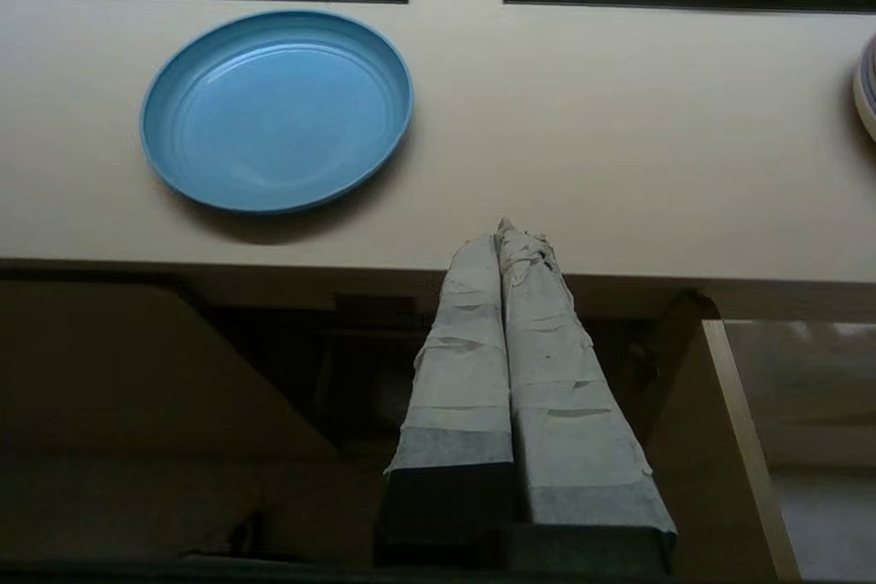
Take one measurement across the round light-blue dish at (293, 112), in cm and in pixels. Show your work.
Real size ~ 19.9 cm
Edges: (141, 112), (412, 112)
Size in pixels = 412 - 141 = 271 px
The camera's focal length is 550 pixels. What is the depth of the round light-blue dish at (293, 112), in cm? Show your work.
Distance = focal length * real size / size in pixels = 550 * 19.9 / 271 = 40.4 cm
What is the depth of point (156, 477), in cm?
122.1
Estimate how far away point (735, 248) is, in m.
0.39
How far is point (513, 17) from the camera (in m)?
0.49
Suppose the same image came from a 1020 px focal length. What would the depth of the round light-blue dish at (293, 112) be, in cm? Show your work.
Distance = focal length * real size / size in pixels = 1020 * 19.9 / 271 = 74.9 cm
